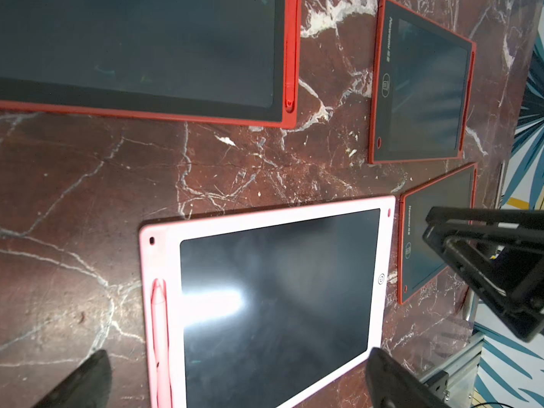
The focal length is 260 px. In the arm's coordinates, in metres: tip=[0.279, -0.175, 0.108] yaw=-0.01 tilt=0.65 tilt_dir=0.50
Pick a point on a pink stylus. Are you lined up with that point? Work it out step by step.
Pink stylus: pixel (158, 288)
Spot straight below the gripper: (164, 277)
Gap right in the image ≈ -0.004 m
Gap up in the image ≈ -0.006 m
Image right, in the arm's axes = (cos(yaw), sin(yaw)) = (cos(-0.01), sin(-0.01)) = (1.000, -0.010)
Image up, in the arm's axes = (-sin(yaw), cos(yaw)) = (0.010, 1.000)
Move = gap right × image right + gap up × image up = -0.004 × (1.000, -0.010) + (-0.006) × (0.010, 1.000) = (-0.004, -0.006) m
New position = tip + move = (0.279, -0.175) + (-0.004, -0.006) = (0.275, -0.181) m
Distance to move = √((-0.004)² + (-0.006)²) = 0.007 m
Lined up (within 0.02 m)? 0.007 < 0.02, so yes
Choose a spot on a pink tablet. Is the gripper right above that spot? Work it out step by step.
Pink tablet: pixel (265, 287)
Spot straight below the gripper: (164, 277)
Gap right in the image ≈ 0.083 m
Gap up in the image ≈ -0.027 m
Image right, in the arm's axes = (cos(yaw), sin(yaw)) = (cos(-0.01), sin(-0.01)) = (1.000, -0.010)
Image up, in the arm's axes = (-sin(yaw), cos(yaw)) = (0.010, 1.000)
Move = gap right × image right + gap up × image up = 0.083 × (1.000, -0.010) + (-0.027) × (0.010, 1.000) = (0.083, -0.028) m
New position = tip + move = (0.279, -0.175) + (0.083, -0.028) = (0.362, -0.203) m
Distance to move = √(0.083² + (-0.028)²) = 0.088 m
Lined up (within 0.02 m)? 0.088 ≥ 0.02, so no
